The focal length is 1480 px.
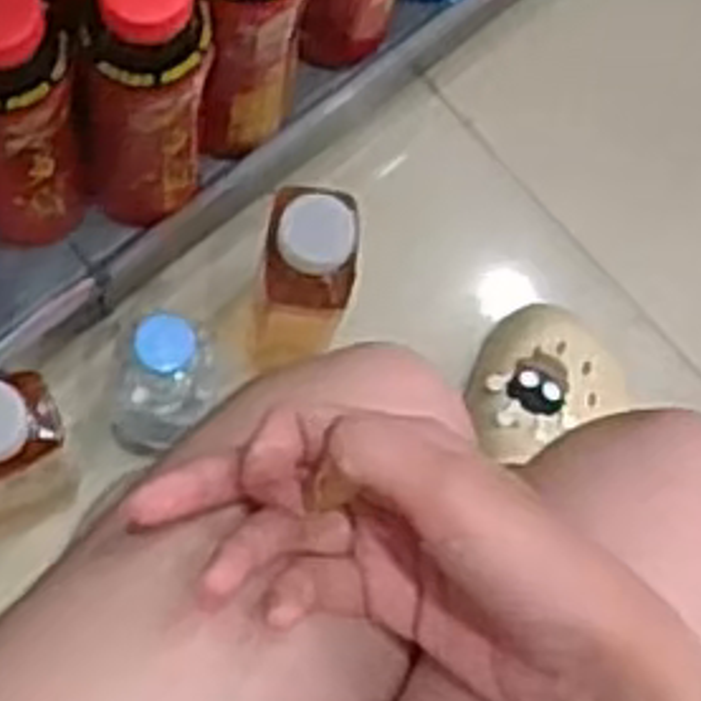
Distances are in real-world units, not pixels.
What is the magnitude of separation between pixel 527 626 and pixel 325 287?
435mm

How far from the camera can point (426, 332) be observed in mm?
1023

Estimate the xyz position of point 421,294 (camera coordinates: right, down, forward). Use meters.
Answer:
(0.048, -0.038, 1.021)

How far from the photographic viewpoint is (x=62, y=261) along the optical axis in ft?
2.727

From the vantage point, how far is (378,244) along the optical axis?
3.343 ft

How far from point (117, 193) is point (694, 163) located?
1.440 ft

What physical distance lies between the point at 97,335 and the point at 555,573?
59.2 cm

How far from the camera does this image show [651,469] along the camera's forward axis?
46.6 centimetres

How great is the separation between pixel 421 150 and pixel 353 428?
642 mm

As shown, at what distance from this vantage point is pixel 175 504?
1.374ft

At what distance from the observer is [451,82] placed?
1032mm

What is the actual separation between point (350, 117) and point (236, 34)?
0.296 meters

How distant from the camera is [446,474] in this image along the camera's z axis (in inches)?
15.05

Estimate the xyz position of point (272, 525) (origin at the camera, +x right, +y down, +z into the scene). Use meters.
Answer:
(-0.022, 0.049, 0.422)

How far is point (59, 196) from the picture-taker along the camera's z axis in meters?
0.777

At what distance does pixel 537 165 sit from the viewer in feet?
3.432

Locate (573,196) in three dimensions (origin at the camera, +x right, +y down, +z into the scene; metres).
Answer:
(0.153, -0.108, 1.044)
